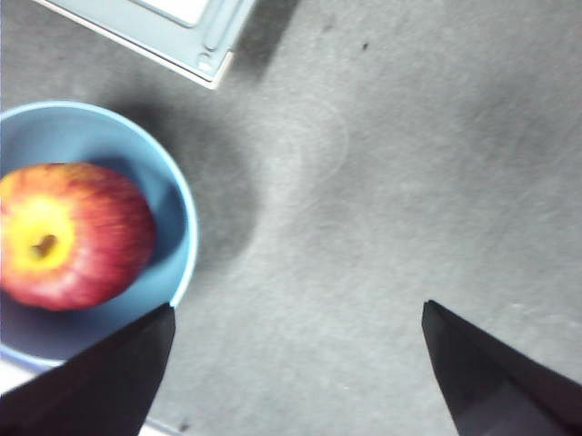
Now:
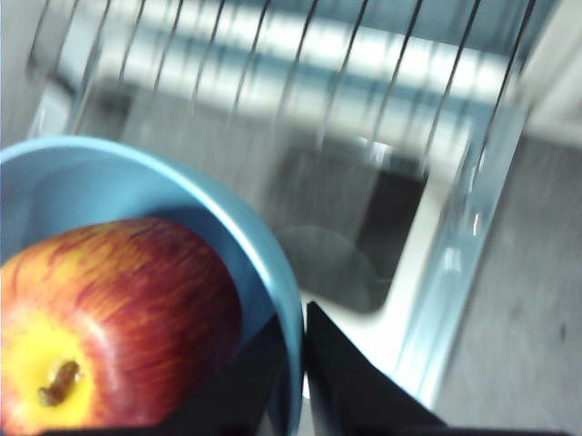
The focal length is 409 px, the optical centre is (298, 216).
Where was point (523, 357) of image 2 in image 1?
[327, 70]
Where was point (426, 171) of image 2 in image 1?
out of view
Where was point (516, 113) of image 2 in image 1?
out of view
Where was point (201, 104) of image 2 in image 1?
out of view
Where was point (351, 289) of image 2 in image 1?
out of view
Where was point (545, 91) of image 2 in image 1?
out of view
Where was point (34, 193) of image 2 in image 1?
out of view
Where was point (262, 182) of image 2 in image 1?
out of view
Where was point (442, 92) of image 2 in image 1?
out of view
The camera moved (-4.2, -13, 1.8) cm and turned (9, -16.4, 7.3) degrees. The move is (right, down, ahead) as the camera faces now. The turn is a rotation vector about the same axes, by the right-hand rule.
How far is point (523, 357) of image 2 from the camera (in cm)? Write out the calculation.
Same point in image 1: (327, 70)
Lens distortion: small
With the camera's turn undone = (327, 70) rotated by (-9, 16.4, -7.3) degrees = (431, 123)
Parallax in y = 123 - 357 = -234 px
Pixels from centre = 123 - 216 = -93 px
Depth = (focal length * move down - pixels from centre * move ahead) / parallax = (409 * (-13) - (-93) * 1.8) / (-234) = (-5317 - (-167.4)) / (-234) = -5149.6 / (-234) = 22.0 cm
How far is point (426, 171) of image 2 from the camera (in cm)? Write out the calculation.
Same point in image 1: out of view, so can't triangulate
Depth by eye ≈ 23.9 cm
